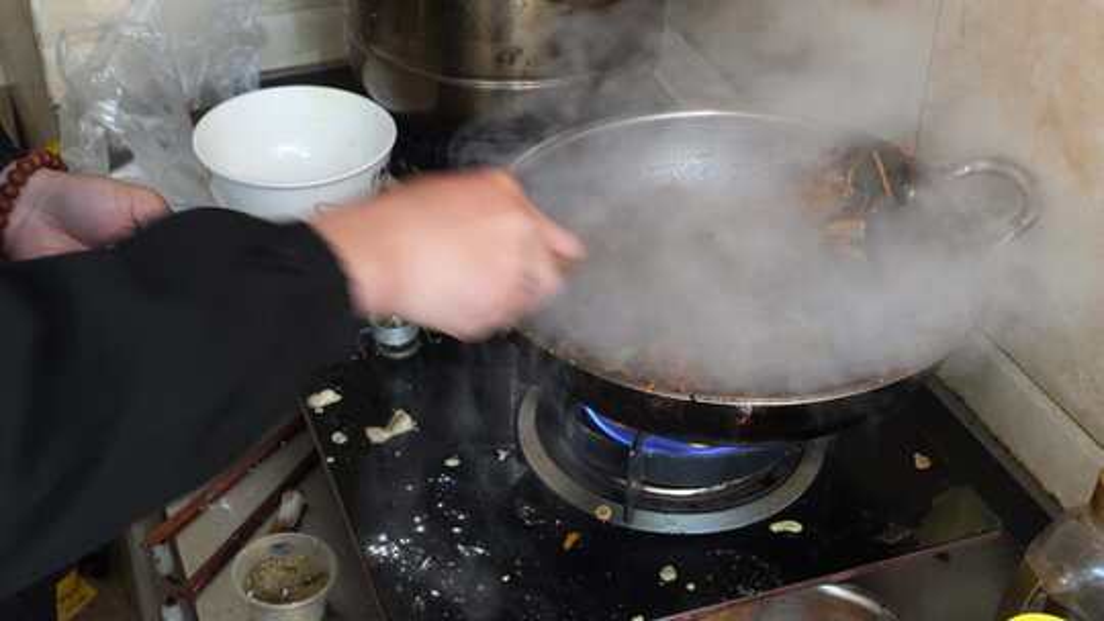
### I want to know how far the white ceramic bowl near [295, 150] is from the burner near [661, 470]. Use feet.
1.6

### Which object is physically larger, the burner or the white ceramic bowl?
burner

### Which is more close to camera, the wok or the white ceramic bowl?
wok

